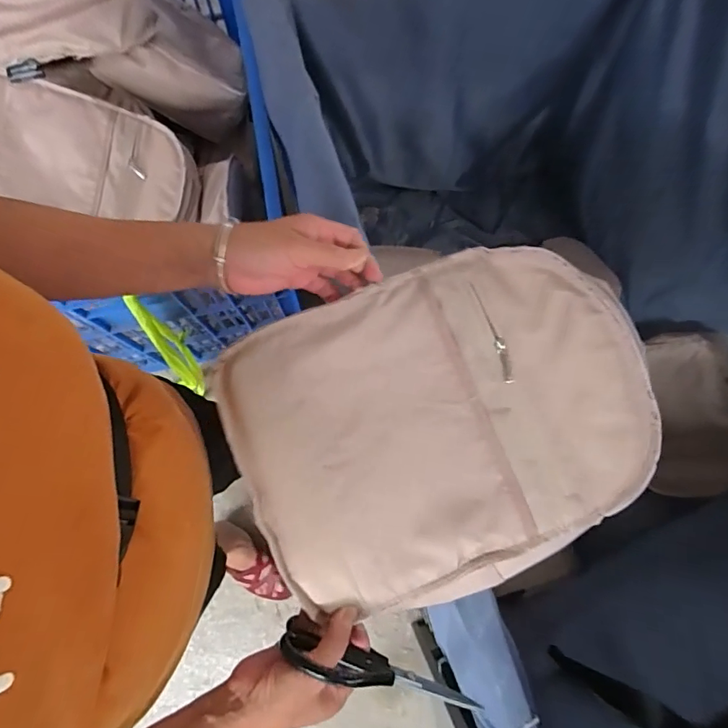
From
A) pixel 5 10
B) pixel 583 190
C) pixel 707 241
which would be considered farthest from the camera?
pixel 583 190

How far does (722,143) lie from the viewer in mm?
992

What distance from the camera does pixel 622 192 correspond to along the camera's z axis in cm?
122.4

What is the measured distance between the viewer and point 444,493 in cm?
41.8

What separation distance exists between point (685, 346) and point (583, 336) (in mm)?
817

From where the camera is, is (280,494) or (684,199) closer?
(280,494)

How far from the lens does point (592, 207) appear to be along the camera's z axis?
1.285m

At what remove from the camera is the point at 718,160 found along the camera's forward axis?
100.8cm

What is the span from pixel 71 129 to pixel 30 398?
0.763 metres

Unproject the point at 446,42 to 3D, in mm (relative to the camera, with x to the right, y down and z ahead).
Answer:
(165, -644, 911)

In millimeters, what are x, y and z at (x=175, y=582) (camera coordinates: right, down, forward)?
(-143, 166, 345)

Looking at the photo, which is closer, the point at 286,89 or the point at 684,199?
the point at 286,89

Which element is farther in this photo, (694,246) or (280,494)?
(694,246)

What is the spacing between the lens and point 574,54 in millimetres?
991

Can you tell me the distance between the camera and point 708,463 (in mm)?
1032

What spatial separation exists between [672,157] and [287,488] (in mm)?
1231

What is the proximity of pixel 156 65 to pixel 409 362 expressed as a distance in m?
0.812

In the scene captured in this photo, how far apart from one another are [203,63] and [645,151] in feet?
3.511

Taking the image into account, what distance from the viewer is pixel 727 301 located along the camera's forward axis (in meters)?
1.032

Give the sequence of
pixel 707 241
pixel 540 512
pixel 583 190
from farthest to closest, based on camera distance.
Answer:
pixel 583 190, pixel 707 241, pixel 540 512

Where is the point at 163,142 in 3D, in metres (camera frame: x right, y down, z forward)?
(-0.356, -0.395, 0.809)

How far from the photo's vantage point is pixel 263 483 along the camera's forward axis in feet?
1.410

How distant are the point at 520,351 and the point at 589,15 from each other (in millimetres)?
918
